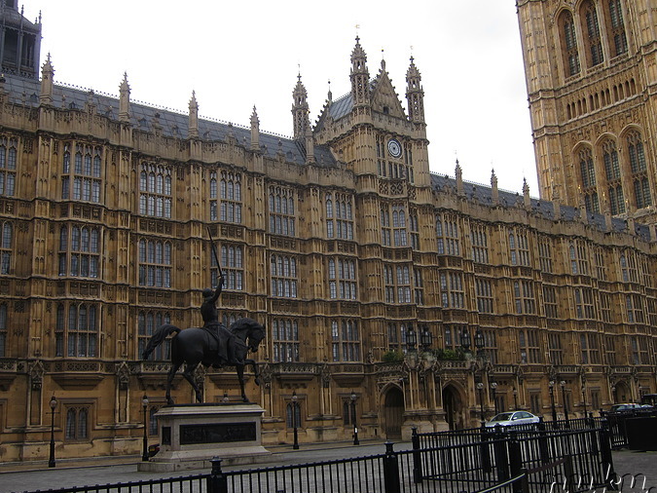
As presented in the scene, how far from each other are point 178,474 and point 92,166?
21624mm

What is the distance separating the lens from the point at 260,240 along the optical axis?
149 feet

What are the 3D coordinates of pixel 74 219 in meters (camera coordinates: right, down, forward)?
(-13.28, -1.40, 38.06)

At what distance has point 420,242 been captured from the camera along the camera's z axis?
178ft

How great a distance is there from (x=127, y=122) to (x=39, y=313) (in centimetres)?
1199

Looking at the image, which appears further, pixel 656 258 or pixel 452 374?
pixel 656 258

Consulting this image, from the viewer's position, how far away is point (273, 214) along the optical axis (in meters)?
47.3

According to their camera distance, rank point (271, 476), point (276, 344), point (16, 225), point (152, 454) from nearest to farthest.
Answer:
point (271, 476), point (152, 454), point (16, 225), point (276, 344)

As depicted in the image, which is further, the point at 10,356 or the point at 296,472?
the point at 10,356

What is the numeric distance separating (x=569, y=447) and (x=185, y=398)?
2767 cm

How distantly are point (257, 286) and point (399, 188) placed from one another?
14.3 m

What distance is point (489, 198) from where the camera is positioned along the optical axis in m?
64.8

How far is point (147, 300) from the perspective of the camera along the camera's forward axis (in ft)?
134

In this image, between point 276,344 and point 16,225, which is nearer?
point 16,225

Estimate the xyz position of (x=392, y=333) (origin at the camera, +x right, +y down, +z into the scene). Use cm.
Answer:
(441, 598, 5008)

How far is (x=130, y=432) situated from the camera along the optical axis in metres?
37.7

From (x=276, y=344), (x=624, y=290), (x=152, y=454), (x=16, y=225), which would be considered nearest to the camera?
(x=152, y=454)

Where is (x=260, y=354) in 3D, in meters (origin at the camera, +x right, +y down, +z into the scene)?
(-4.11, 6.48, 43.97)

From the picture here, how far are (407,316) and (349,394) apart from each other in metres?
7.12

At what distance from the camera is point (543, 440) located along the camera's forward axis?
1705 cm

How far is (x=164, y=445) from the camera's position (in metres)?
25.4

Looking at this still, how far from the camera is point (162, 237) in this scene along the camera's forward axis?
42.1m

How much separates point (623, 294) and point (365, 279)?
112 ft
